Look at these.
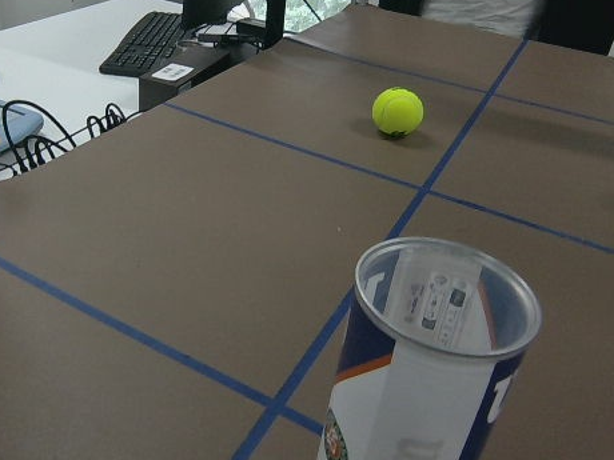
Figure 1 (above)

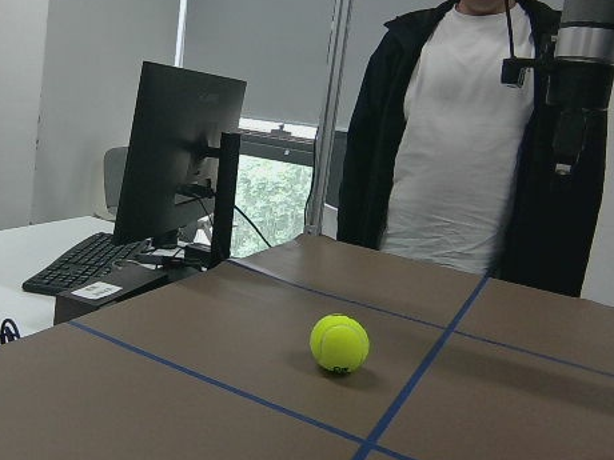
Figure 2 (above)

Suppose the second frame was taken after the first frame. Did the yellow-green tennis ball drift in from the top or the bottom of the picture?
The top.
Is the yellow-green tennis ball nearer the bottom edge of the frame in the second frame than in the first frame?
Yes.
